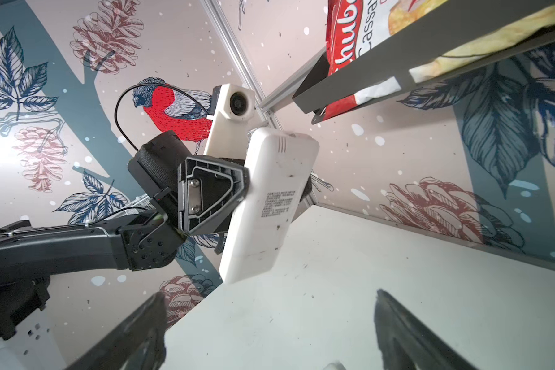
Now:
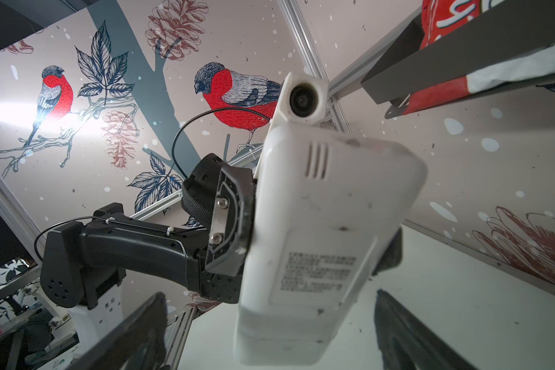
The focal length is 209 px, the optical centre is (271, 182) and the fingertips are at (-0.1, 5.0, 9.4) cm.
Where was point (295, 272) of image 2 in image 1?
[269, 204]
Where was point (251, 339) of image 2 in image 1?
[241, 257]
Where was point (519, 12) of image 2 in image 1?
[372, 60]
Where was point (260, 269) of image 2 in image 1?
[252, 207]
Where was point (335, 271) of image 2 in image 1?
[286, 200]
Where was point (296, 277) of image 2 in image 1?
[269, 207]
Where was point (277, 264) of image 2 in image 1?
[262, 201]
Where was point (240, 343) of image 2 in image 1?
[233, 264]
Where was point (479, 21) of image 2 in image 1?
[355, 62]
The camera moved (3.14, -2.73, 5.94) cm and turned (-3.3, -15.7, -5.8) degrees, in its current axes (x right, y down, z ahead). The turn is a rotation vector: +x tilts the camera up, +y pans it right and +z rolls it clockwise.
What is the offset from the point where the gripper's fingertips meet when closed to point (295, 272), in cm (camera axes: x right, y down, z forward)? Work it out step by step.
In image 1: (269, 204)
Lens distortion: small
Without the rotation = (269, 204) rotated by (3.3, 15.7, 5.8) degrees = (326, 195)
Parallax in y = 195 - 272 = -77 px
Pixels from centre = 195 - 182 = 13 px
Depth = (focal length * move down - pixels from centre * move ahead) / parallax = (209 * (-2.73) - 13 * 5.94) / (-77) = (-570.57 - 77.22) / (-77) = -647.79 / (-77) = 8.4 cm
Right of the camera: about 1.0 cm
Down from the camera: about 3.4 cm
Offset = (right, down, depth) - fingertips = (1.0, 3.4, 8.4) - (-0.1, 5.0, 9.4) = (1.1, -1.6, -1.0) cm
If I closed now, would that point be between the fingertips? no
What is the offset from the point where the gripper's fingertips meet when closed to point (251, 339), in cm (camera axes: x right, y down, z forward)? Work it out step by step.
In image 1: (241, 257)
Lens distortion: small
Without the rotation = (241, 257) rotated by (3.3, 15.7, 5.8) degrees = (292, 243)
Parallax in y = 243 - 339 = -96 px
Pixels from centre = 243 - 182 = 61 px
Depth = (focal length * move down - pixels from centre * move ahead) / parallax = (209 * (-2.73) - 61 * 5.94) / (-96) = (-570.57 - 362.34) / (-96) = -932.91 / (-96) = 9.7 cm
Right of the camera: about -1.0 cm
Down from the camera: about 6.9 cm
Offset = (right, down, depth) - fingertips = (-1.0, 6.9, 9.7) - (-0.1, 5.0, 9.4) = (-0.9, 1.9, 0.3) cm
If I closed now, would that point be between the fingertips? maybe
